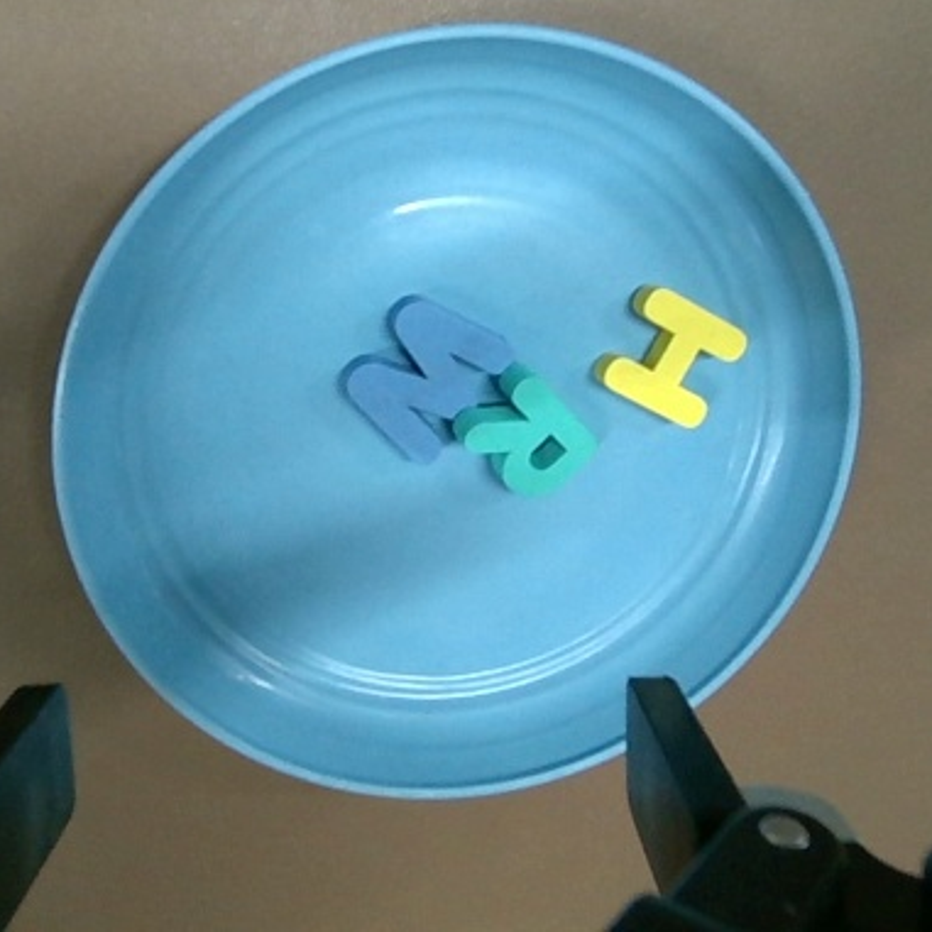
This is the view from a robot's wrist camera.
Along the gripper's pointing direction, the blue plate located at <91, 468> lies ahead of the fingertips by 6 centimetres.
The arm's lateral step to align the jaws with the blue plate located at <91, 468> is 6 centimetres to the left.
